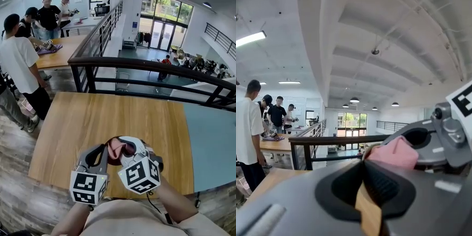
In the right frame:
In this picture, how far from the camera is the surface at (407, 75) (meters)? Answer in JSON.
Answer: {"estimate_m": 3.977}
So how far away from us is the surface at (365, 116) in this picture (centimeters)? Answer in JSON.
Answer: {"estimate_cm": 813.7}
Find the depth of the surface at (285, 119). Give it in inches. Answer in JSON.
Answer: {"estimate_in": 96.3}
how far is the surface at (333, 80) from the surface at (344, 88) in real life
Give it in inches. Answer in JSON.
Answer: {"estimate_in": 39.6}
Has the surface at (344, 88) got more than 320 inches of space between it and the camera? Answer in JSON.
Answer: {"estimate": false}
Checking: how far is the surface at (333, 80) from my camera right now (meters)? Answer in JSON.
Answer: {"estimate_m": 5.357}
